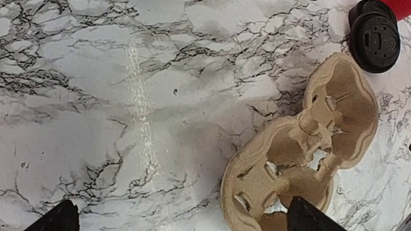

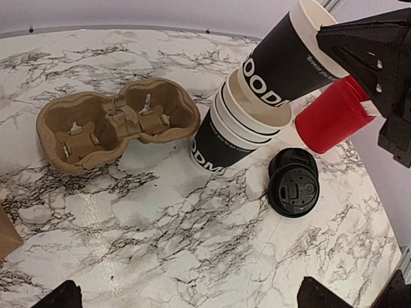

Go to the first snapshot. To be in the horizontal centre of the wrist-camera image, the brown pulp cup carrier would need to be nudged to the left.
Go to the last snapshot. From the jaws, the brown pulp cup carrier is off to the left as seen in the photo.
